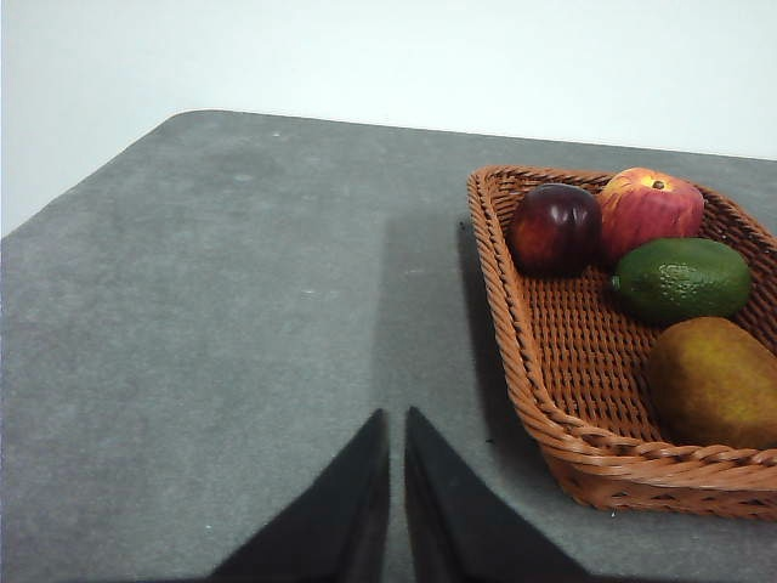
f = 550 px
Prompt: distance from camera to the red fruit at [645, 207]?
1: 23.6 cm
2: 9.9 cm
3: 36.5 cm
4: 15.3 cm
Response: 3

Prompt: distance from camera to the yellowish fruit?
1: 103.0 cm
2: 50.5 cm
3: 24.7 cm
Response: 3

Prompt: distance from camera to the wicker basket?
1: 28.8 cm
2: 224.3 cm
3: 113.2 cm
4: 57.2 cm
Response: 1

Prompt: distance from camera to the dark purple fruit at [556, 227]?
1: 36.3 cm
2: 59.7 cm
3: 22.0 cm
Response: 1

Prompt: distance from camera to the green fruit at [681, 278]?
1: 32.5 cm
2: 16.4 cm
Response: 1

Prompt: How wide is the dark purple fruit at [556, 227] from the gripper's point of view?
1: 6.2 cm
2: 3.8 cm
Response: 1

